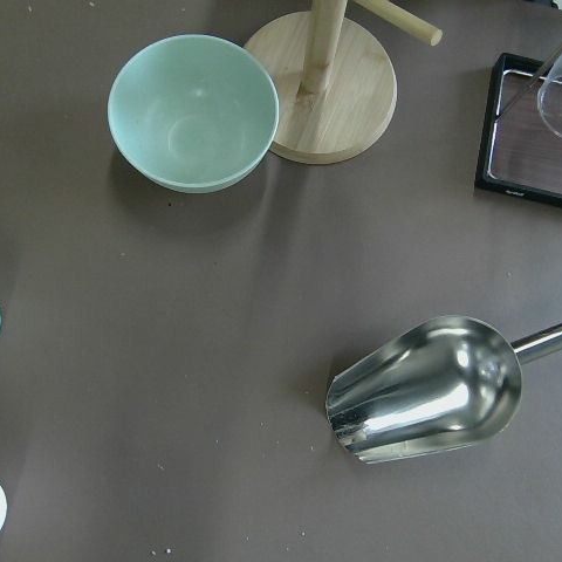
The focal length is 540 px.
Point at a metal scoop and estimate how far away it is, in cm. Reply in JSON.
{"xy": [438, 389], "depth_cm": 41.8}
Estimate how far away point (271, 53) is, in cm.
49.6
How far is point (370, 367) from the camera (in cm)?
42.1
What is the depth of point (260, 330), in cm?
45.0
